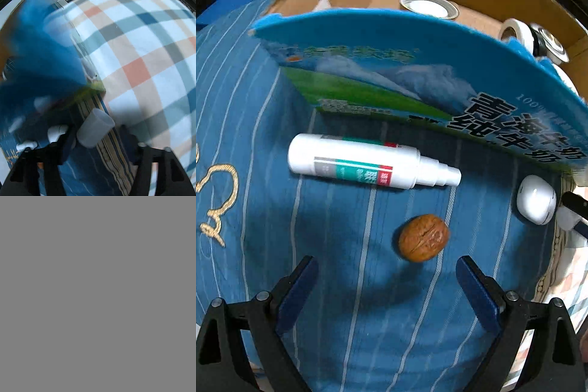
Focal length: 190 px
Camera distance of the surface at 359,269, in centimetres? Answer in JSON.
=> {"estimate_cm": 13}
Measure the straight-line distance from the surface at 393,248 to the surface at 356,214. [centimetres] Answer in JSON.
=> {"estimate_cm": 4}
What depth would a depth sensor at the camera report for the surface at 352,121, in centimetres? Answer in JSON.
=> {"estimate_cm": 13}
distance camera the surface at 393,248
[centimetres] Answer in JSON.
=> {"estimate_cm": 13}
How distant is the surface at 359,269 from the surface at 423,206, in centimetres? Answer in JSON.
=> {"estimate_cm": 7}
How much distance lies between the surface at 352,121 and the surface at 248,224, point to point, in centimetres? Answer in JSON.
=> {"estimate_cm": 13}
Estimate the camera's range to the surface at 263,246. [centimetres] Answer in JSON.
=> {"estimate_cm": 13}
